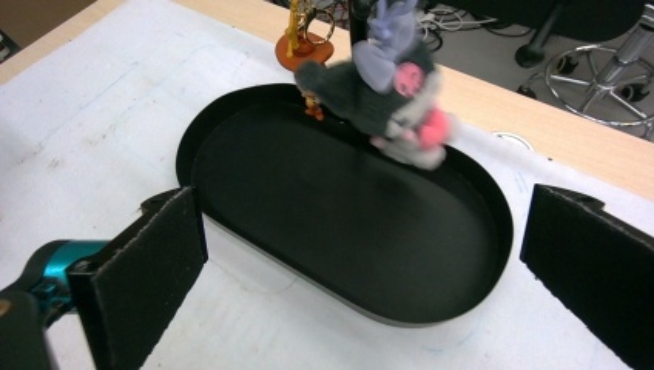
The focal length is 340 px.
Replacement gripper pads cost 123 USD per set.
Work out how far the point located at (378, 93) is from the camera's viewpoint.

0.206 metres.

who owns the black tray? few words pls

Can't tell from the photo

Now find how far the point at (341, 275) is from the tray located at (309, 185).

0.088 metres.

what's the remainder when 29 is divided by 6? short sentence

The remainder is 5.

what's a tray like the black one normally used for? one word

Holding

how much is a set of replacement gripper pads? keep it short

123 USD per set

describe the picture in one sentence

A black oval tray sits on a white-covered table with blurry fuzzy grey and pink plush items at its far edge, and dark gripper jaws show on both sides.

